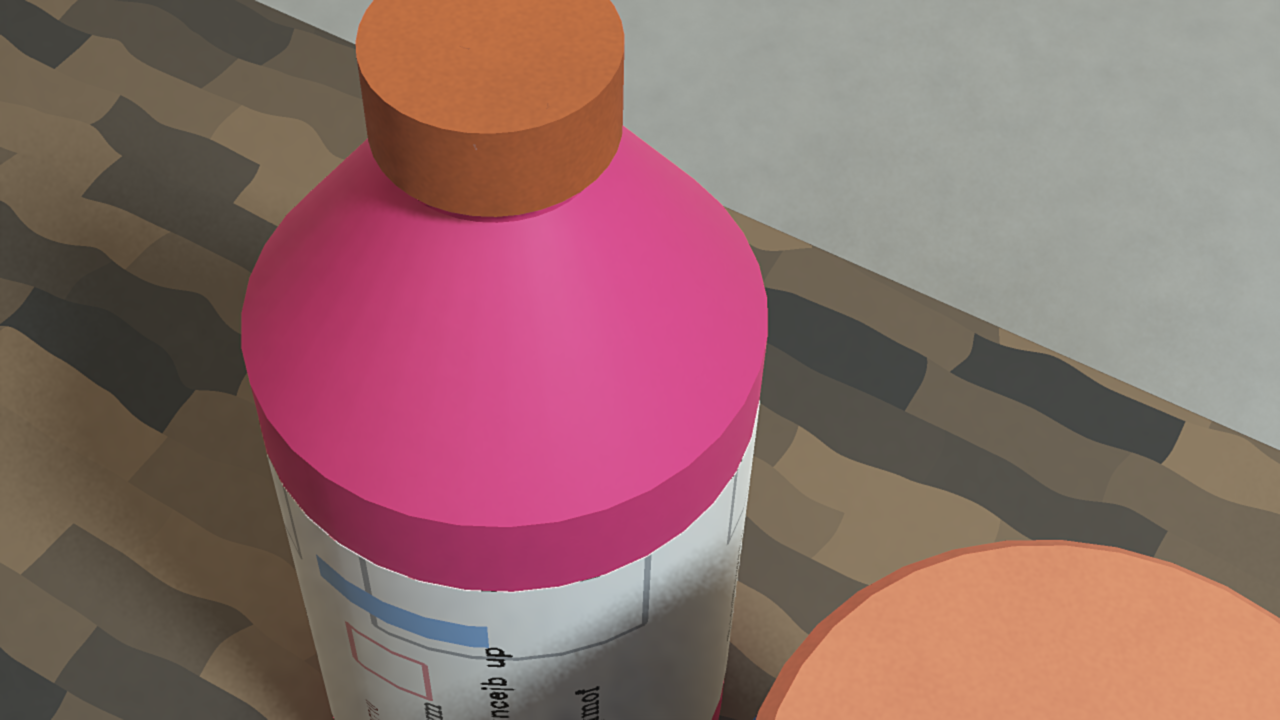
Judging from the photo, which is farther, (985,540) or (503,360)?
(985,540)

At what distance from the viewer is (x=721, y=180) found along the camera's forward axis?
164.0 cm

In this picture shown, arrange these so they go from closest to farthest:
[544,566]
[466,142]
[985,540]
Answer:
[466,142]
[544,566]
[985,540]

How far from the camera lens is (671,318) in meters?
0.215

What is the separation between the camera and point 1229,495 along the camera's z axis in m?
0.346

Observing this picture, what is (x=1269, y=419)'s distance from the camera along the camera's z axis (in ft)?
4.864

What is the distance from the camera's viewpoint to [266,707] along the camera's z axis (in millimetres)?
313

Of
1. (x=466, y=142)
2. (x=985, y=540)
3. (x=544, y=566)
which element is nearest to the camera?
(x=466, y=142)

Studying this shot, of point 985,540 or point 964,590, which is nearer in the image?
point 964,590

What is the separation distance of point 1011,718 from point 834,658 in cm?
1.9

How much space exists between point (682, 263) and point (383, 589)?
5.8cm

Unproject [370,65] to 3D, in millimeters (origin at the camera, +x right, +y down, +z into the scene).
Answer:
(-30, -32, 194)

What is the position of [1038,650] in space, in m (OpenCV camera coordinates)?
(0.042, 0.031, 0.187)

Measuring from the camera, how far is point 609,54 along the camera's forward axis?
0.196 meters

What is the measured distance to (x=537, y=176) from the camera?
0.195 meters

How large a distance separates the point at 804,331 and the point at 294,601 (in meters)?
0.119

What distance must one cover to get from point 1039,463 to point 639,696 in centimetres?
12.4

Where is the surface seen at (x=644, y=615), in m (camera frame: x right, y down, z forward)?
(0.001, 0.035, 0.240)

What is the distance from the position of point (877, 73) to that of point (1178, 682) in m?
1.591

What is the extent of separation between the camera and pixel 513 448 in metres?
0.210

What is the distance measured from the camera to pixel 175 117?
40.4 cm

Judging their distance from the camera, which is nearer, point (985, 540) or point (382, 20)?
point (382, 20)
